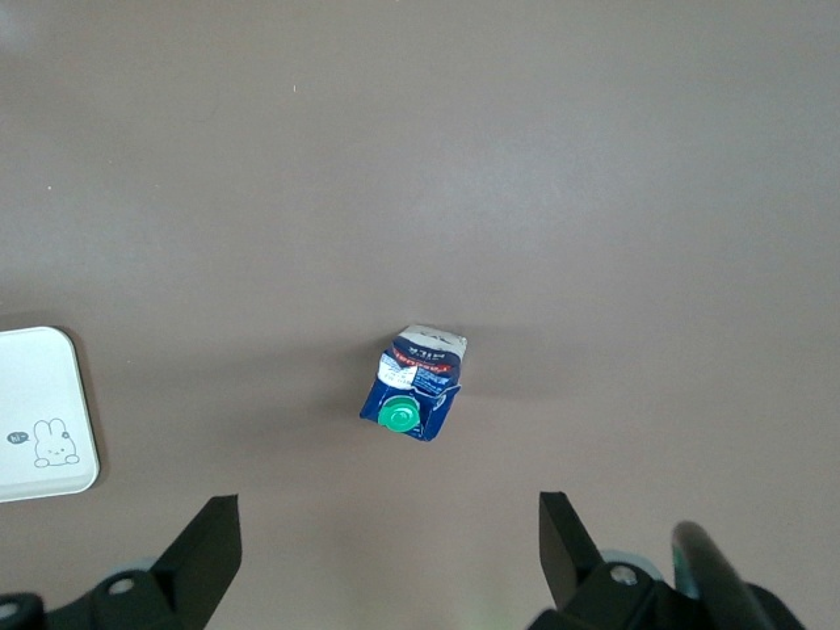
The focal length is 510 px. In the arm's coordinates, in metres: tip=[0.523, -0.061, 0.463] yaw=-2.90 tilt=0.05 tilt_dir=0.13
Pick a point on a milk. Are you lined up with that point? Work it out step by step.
Milk: pixel (416, 383)
Where the gripper would land: (428, 326)
Offset right in the image ≈ -0.005 m
Offset up in the image ≈ -0.026 m
Image right, in the arm's axes = (cos(yaw), sin(yaw)) = (cos(-2.90), sin(-2.90)) = (-0.971, -0.239)
Image up, in the arm's axes = (-sin(yaw), cos(yaw)) = (0.239, -0.971)
Move = offset right × image right + offset up × image up = -0.005 × (-0.971, -0.239) + (-0.026) × (0.239, -0.971) = (-0.001, 0.026) m
New position = tip + move = (0.523, -0.061) + (-0.001, 0.026) = (0.522, -0.035) m
Distance to move = √((-0.001)² + 0.026²) = 0.026 m
Lined up (within 0.02 m)? 0.026 ≥ 0.02, so no
